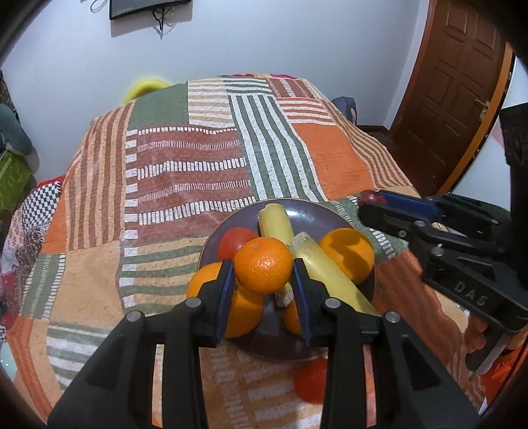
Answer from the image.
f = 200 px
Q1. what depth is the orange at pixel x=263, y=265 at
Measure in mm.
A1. Roughly 101mm.

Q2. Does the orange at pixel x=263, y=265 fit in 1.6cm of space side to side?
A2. Nope.

